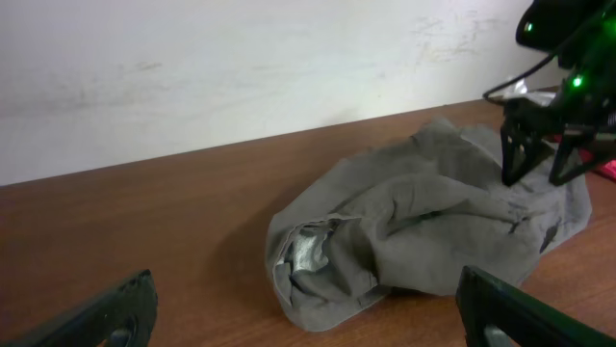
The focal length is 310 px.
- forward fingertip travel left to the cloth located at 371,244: 16.7 cm
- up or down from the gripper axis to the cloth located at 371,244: down
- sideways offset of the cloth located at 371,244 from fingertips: right 5.9 cm
